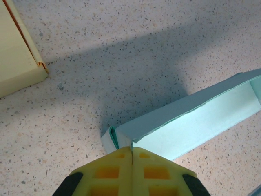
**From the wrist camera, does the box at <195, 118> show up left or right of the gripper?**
right

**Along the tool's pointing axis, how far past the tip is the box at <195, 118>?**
41 millimetres

